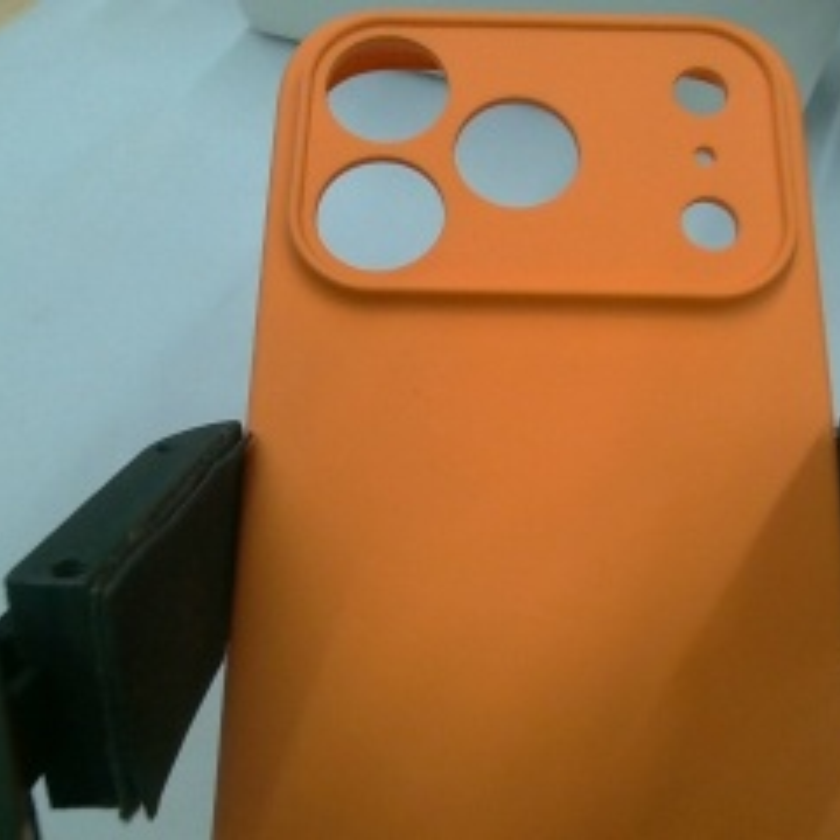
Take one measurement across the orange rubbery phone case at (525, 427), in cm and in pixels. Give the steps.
Physical size: about 6.6 cm
Edge pixels: (253, 427), (831, 427)
Size in pixels = 831 - 253 = 578 px
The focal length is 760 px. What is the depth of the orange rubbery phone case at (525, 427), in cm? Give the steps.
Depth = focal length * physical size / size in pixels = 760 * 6.6 / 578 = 8.7 cm
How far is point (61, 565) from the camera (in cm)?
6.2
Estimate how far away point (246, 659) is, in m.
0.08
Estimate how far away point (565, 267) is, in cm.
9.0
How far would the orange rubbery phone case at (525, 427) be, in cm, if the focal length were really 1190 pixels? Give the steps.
Depth = focal length * physical size / size in pixels = 1190 * 6.6 / 578 = 13.6 cm
